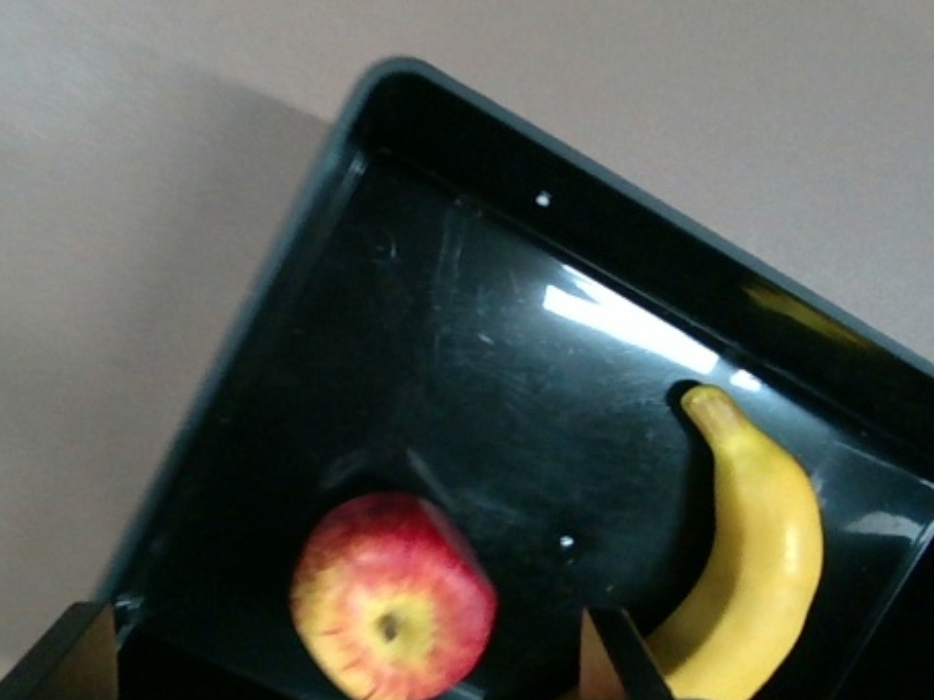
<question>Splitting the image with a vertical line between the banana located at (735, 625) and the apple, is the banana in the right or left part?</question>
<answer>Right.</answer>
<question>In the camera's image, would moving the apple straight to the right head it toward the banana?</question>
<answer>Yes.</answer>
